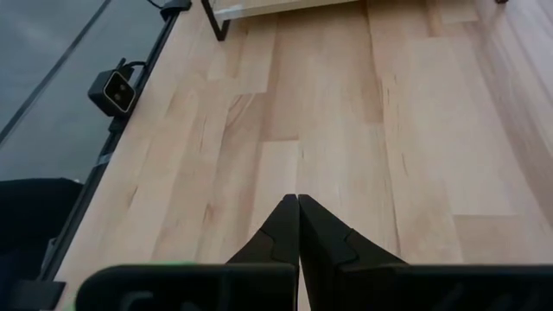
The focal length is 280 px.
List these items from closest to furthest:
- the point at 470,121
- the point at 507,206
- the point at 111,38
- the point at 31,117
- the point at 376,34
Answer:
1. the point at 507,206
2. the point at 470,121
3. the point at 376,34
4. the point at 31,117
5. the point at 111,38

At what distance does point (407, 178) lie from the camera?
0.268 metres

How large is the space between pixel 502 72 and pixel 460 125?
9.3 centimetres

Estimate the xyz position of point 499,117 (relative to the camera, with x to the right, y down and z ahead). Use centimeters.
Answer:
(23.1, -4.1, 28.4)

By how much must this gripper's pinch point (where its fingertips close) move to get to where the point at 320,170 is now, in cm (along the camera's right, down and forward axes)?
(3.8, -0.6, 18.2)

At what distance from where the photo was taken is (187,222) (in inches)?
11.36

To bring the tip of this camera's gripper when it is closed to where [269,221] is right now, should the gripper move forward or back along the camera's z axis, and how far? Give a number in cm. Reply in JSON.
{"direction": "back", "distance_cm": 2.9}

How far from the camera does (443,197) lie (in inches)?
9.94

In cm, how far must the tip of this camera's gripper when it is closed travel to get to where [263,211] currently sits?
17.5

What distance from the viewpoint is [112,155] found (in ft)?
1.186

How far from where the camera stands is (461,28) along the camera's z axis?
36.2 centimetres

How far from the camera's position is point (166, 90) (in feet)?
1.351

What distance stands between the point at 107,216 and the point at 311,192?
228 millimetres

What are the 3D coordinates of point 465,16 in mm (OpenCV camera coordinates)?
(256, -189, 372)

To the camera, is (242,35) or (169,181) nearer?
(169,181)

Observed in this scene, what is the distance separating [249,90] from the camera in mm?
376

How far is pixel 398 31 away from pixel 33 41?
10.055ft

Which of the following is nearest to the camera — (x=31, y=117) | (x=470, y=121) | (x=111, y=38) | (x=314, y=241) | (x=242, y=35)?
(x=314, y=241)

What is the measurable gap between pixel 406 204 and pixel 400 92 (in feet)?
0.457

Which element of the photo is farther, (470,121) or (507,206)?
(470,121)

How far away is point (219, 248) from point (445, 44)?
1.192ft

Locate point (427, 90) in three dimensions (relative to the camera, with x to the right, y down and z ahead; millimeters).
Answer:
(176, -78, 320)

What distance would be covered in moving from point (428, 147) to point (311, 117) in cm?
12.7

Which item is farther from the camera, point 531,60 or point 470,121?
point 531,60

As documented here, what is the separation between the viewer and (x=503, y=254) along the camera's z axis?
22.0 centimetres

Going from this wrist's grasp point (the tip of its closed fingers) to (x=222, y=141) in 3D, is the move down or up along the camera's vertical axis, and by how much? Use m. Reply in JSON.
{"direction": "up", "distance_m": 0.039}

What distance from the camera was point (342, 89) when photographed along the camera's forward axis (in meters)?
0.345
